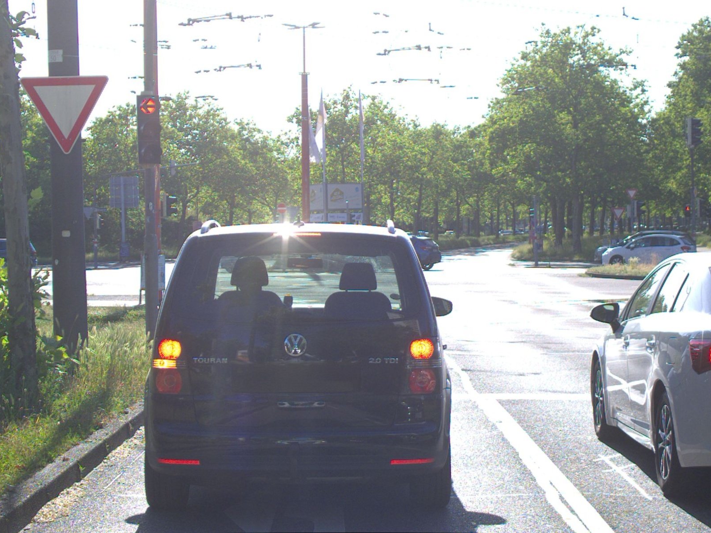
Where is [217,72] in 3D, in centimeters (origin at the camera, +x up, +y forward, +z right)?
(422, 3336, -302)

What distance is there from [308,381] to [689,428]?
2.22 metres

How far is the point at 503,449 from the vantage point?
36.9 ft

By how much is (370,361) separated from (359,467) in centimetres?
55

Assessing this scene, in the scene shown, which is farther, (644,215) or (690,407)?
(644,215)

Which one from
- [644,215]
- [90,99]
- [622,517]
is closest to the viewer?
[622,517]

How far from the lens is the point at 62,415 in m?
12.0

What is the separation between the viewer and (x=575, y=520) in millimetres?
8273

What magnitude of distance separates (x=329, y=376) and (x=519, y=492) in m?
1.76

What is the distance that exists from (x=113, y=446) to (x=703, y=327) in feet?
13.7

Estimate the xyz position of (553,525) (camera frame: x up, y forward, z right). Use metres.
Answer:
(-1.39, 8.21, 1.07)

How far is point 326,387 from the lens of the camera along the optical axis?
26.4 ft

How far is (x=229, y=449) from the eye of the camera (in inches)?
310

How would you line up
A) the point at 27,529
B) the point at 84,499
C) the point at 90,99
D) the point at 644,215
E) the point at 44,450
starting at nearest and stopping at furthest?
the point at 27,529 → the point at 84,499 → the point at 44,450 → the point at 90,99 → the point at 644,215

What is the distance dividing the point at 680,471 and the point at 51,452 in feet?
13.1

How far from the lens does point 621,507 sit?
881 cm

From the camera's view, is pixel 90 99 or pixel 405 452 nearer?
pixel 405 452

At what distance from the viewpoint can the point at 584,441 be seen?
38.7 ft

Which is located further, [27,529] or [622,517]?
[622,517]

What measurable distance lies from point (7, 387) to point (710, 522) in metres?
5.70

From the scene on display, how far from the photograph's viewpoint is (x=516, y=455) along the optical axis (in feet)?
35.6

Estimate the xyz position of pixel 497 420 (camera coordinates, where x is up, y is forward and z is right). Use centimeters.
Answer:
(-131, 1306, 122)

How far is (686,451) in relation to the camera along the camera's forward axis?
8759 millimetres
